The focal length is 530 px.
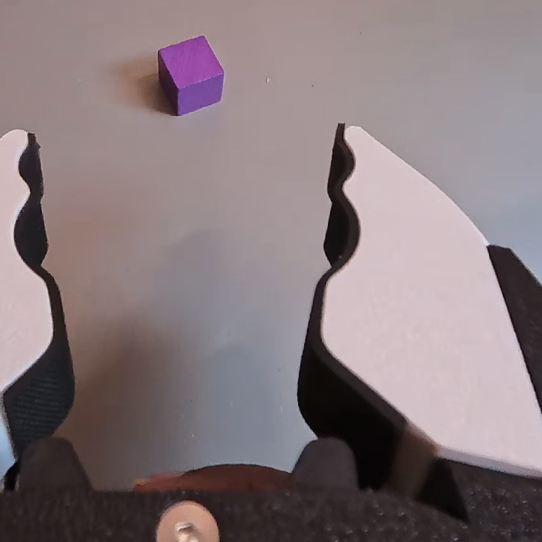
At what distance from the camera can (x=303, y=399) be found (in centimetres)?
8.5

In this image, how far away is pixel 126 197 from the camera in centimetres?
19.5

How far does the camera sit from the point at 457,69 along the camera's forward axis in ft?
0.77

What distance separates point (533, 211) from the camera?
222mm

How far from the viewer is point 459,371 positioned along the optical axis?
0.255 feet

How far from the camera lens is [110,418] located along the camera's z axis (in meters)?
0.18

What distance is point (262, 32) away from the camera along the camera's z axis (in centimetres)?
22.4

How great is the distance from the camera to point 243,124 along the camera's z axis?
0.21 metres

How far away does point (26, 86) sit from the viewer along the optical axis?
199mm
